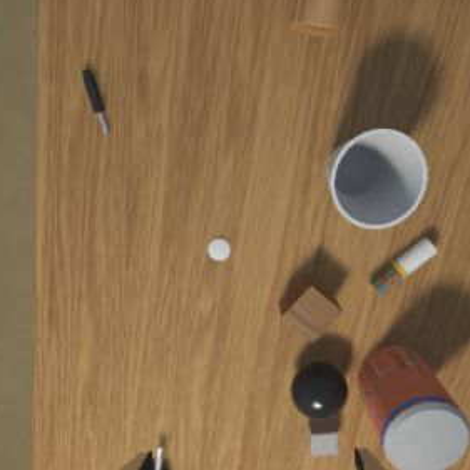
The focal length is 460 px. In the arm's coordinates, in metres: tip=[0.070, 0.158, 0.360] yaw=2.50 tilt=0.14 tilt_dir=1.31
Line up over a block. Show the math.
Block: pixel (310, 308)
Where the gripper would land: (250, 251)
Offset right in the image ≈ 0.052 m
Offset up in the image ≈ -0.044 m
Image right, in the arm's axes = (cos(yaw), sin(yaw)) = (cos(2.50), sin(2.50)) = (-0.801, 0.598)
Image up, in the arm's axes = (-sin(yaw), cos(yaw)) = (-0.598, -0.801)
Move = offset right × image right + offset up × image up = 0.052 × (-0.801, 0.598) + (-0.044) × (-0.598, -0.801) = (-0.015, 0.066) m
New position = tip + move = (0.070, 0.158) + (-0.015, 0.066) = (0.055, 0.224) m
Distance to move = √((-0.015)² + 0.066²) = 0.068 m
Lined up before the move (within 0.02 m)? 0.068 ≥ 0.02, so no
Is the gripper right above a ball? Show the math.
Ball: pixel (318, 390)
Where the gripper would land: (250, 251)
Offset right in the image ≈ 0.058 m
Offset up in the image ≈ -0.121 m
Image right, in the arm's axes = (cos(yaw), sin(yaw)) = (cos(2.50), sin(2.50)) = (-0.801, 0.598)
Image up, in the arm's axes = (-sin(yaw), cos(yaw)) = (-0.598, -0.801)
Move = offset right × image right + offset up × image up = 0.058 × (-0.801, 0.598) + (-0.121) × (-0.598, -0.801) = (0.026, 0.132) m
New position = tip + move = (0.070, 0.158) + (0.026, 0.132) = (0.096, 0.290) m
Distance to move = √(0.026² + 0.132²) = 0.135 m
Lined up (within 0.02 m)? 0.135 ≥ 0.02, so no
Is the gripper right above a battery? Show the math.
Battery: pixel (403, 266)
Where the gripper would land: (250, 251)
Offset right in the image ≈ 0.141 m
Offset up in the image ≈ -0.015 m
Image right, in the arm's axes = (cos(yaw), sin(yaw)) = (cos(2.50), sin(2.50)) = (-0.801, 0.598)
Image up, in the arm's axes = (-sin(yaw), cos(yaw)) = (-0.598, -0.801)
Move = offset right × image right + offset up × image up = 0.141 × (-0.801, 0.598) + (-0.015) × (-0.598, -0.801) = (-0.104, 0.096) m
New position = tip + move = (0.070, 0.158) + (-0.104, 0.096) = (-0.034, 0.254) m
Distance to move = √((-0.104)² + 0.096²) = 0.142 m
Lined up (within 0.02 m)? 0.142 ≥ 0.02, so no
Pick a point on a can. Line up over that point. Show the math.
Can: pixel (412, 412)
Where the gripper would land: (250, 251)
Offset right in the image ≈ 0.126 m
Offset up in the image ≈ -0.110 m
Image right, in the arm's axes = (cos(yaw), sin(yaw)) = (cos(2.50), sin(2.50)) = (-0.801, 0.598)
Image up, in the arm's axes = (-sin(yaw), cos(yaw)) = (-0.598, -0.801)
Move = offset right × image right + offset up × image up = 0.126 × (-0.801, 0.598) + (-0.110) × (-0.598, -0.801) = (-0.035, 0.163) m
New position = tip + move = (0.070, 0.158) + (-0.035, 0.163) = (0.035, 0.321) m
Distance to move = √((-0.035)² + 0.163²) = 0.167 m
Lined up before the move (within 0.02 m)? 0.167 ≥ 0.02, so no
